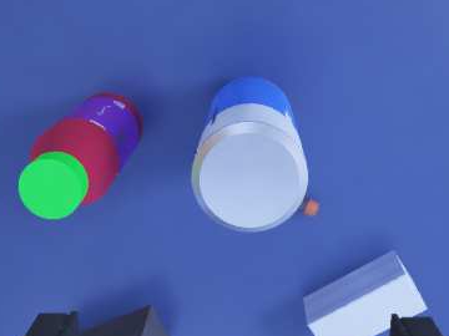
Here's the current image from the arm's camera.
Q1. depth from camera for the block at (361, 304)
Tell me briefly.
A1. Close to 0.408 m.

Q2. Is it the point at (224, 289) or the can at (250, 158) that's closer to the camera? Tell me briefly.
A2. The can at (250, 158), I think.

Q3. Out of the point at (70, 138) and the point at (368, 169), which is closer in? Tell me briefly.
A3. The point at (70, 138), by the look of it.

Q4. What distance separates the bottle at (80, 156) from the camera? Answer in a sentence.
A4. Its depth is about 0.313 m.

Q5. Camera distance of the point at (337, 34)? Tell me briefly.
A5. Looks like 0.397 m.

Q6. Could you estimate how far the point at (182, 111) is from the camera? Tell me briefly.
A6. Estimated at 0.415 m.

Q7. What's the z-distance of the point at (165, 243) from the camera? Tell me briefly.
A7. 0.443 m, roughly.

